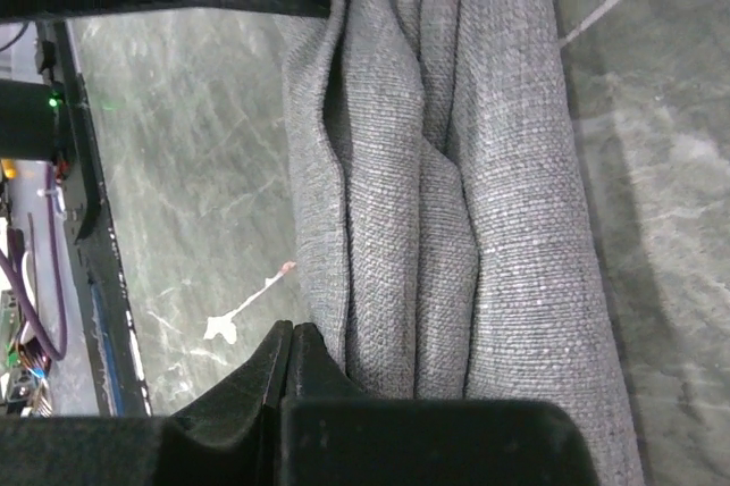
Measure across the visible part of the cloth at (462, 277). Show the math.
Physical size ~ 6.3 cm
Opposite edges: (310, 308), (594, 251)
Size in pixels = sqrt((594 - 310)**2 + (308 - 251)**2) = 290 px
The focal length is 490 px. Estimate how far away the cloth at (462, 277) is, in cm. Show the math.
Distance = focal length * physical size / size in pixels = 490 * 6.3 / 290 = 10.6 cm
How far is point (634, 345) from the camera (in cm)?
9.3
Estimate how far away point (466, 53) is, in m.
0.10
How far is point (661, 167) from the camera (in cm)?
8.7
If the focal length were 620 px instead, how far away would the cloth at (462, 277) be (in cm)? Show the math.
Distance = focal length * physical size / size in pixels = 620 * 6.3 / 290 = 13.5 cm
